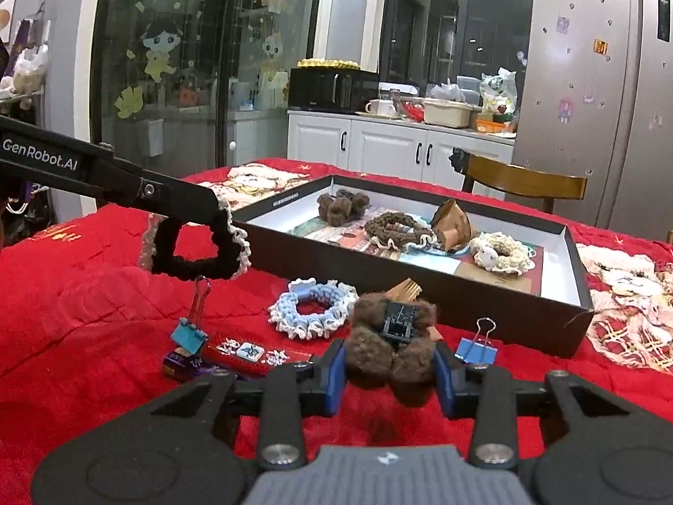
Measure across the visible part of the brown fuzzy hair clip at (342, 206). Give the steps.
Actual span ~ 6.2 cm
Edges: (318, 213), (369, 199)
Apparent span = sqrt((369 - 318)**2 + (213 - 199)**2) = 53 px
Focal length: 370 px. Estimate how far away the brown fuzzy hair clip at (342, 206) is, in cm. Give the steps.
Distance from the camera = focal length * actual span / apparent span = 370 * 6.2 / 53 = 43.3 cm
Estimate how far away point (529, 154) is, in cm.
132.9
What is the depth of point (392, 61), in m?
2.236
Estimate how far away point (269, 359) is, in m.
0.200
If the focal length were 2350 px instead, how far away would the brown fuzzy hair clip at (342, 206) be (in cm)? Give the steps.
Distance from the camera = focal length * actual span / apparent span = 2350 * 6.2 / 53 = 274.9 cm
